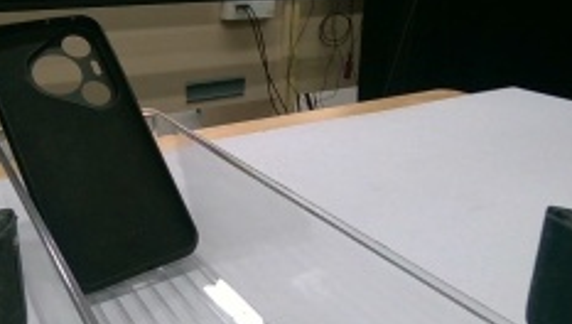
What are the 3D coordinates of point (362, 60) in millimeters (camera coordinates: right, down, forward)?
(223, -305, 1676)

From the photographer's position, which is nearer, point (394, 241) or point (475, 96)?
point (394, 241)

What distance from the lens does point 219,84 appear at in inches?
67.72

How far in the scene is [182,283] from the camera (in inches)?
11.02

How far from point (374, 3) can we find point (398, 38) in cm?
12.4

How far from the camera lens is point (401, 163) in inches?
18.61

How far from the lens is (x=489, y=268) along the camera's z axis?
31.8cm

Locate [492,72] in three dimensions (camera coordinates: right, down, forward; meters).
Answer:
(0.599, -0.260, 1.675)

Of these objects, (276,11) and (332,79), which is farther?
(332,79)

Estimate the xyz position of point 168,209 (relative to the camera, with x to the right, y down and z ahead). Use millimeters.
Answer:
(-68, 28, 300)

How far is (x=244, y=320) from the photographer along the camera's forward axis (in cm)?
25.4

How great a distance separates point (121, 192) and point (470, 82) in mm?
1640

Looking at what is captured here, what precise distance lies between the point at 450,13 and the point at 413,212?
4.529 ft

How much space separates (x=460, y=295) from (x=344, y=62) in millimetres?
1886

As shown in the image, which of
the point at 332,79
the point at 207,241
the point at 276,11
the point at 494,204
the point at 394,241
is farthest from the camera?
the point at 332,79

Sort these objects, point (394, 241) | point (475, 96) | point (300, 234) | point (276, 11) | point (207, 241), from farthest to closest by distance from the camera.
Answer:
point (276, 11) > point (475, 96) > point (394, 241) > point (207, 241) > point (300, 234)

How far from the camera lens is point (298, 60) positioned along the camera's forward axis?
187.4cm

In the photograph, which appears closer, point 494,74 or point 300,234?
point 300,234

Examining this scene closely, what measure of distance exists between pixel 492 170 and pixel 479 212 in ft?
0.29

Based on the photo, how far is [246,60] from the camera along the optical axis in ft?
5.72

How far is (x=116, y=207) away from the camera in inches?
11.27

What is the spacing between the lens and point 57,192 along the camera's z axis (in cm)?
27.4

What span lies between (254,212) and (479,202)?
0.734ft
